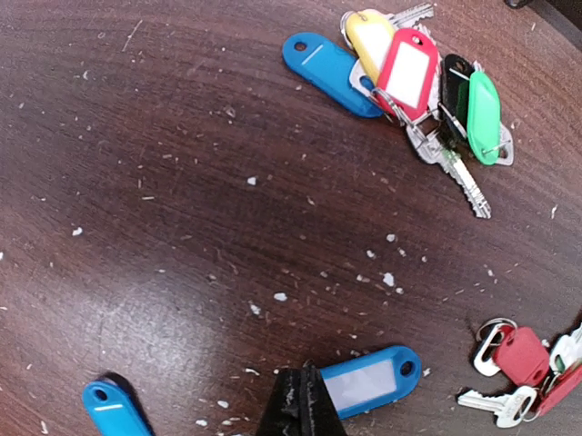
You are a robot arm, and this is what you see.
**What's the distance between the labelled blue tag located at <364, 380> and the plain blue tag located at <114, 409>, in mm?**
approximately 97 mm

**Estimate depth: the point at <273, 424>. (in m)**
approximately 0.061 m

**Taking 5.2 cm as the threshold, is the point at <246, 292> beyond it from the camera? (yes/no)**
yes

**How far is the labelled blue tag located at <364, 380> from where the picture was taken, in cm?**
approximately 10.0 cm

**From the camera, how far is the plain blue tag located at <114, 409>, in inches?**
approximately 3.5 in

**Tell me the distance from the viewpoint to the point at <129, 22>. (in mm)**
approximately 109 mm

